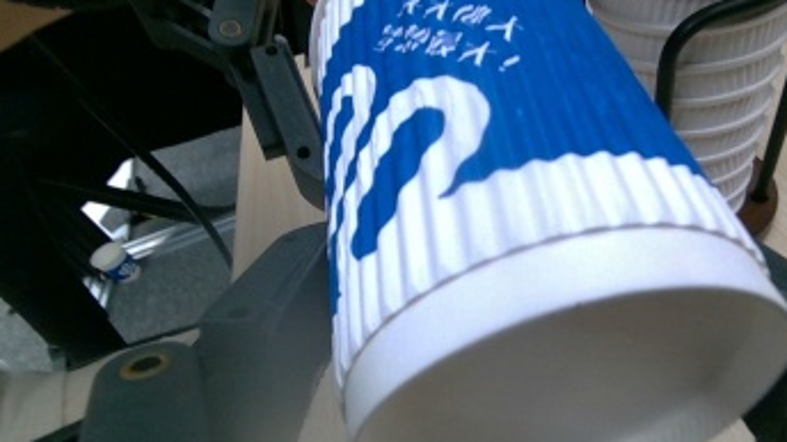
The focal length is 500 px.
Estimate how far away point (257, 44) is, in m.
0.123
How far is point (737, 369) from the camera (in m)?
0.067
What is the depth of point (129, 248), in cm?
134.6
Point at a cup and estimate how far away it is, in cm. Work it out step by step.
Position in the image: (113, 262)
Edges: (100, 247), (132, 280)
Apparent size = √((132 − 100)² + (280 − 247)²) = 46 px
True size ≈ 11.0 cm
Depth = focal length × true size ÷ apparent size = 500 × 11.0 ÷ 46 = 119.6 cm
